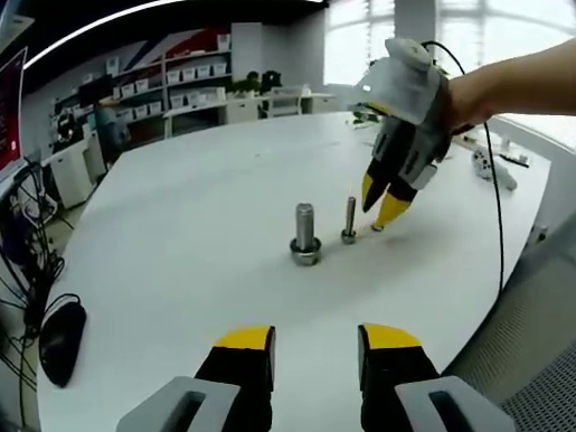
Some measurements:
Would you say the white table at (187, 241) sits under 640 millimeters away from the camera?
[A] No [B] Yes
[B]
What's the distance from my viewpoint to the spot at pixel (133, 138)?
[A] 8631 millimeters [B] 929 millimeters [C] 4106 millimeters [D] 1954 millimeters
[C]
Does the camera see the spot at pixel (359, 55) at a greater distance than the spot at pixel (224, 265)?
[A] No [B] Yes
[B]
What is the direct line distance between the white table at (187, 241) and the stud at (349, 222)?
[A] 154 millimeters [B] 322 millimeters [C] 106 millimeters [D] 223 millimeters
[D]
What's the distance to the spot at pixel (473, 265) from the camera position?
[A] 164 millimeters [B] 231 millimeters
[B]
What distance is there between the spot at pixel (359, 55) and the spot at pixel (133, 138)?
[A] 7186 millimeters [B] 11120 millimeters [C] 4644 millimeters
[C]
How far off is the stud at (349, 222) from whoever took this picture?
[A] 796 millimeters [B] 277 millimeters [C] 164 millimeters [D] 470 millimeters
[B]
